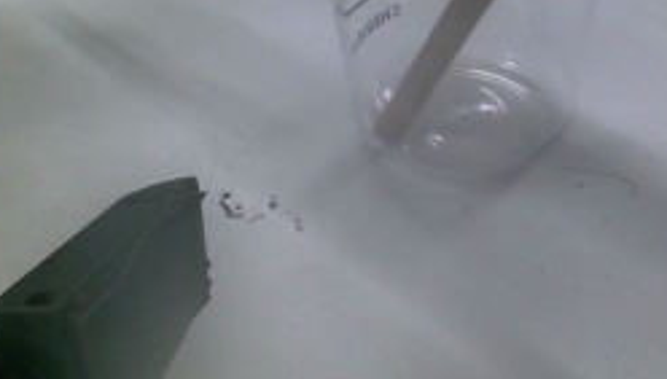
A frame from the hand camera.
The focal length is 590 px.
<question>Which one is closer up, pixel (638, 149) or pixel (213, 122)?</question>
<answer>Pixel (638, 149).</answer>
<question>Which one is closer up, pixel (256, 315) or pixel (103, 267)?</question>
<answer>Pixel (103, 267).</answer>
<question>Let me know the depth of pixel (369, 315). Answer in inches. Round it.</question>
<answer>6 in.</answer>
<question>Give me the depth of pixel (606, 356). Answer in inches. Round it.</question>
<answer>5 in.</answer>
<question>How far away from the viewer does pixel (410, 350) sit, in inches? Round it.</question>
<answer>6 in.</answer>
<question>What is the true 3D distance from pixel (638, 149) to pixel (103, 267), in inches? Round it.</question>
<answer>6 in.</answer>
